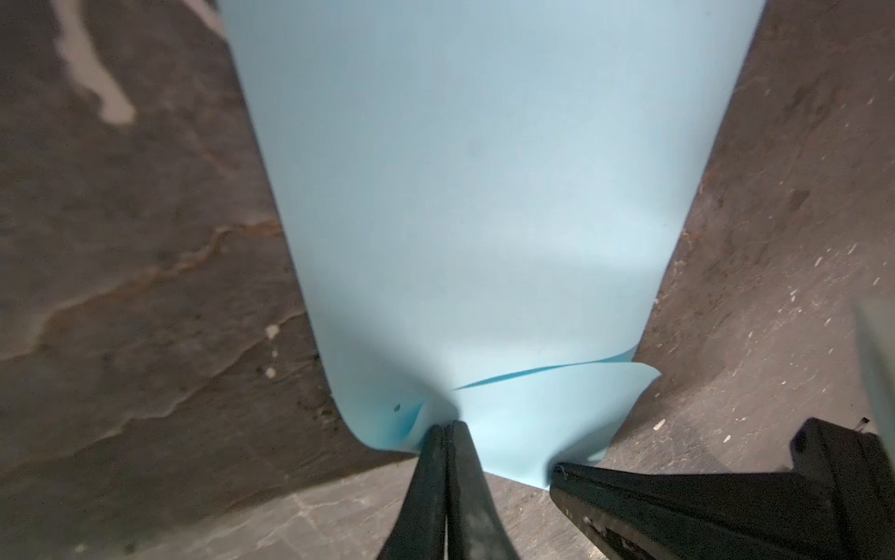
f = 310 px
Operator: What's the left/right, up/down, in/out move that gets the jaws onto the blue paper @ [486, 143] (m)?
Robot: 0.009 meters right, 0.080 meters up and 0.006 meters forward.
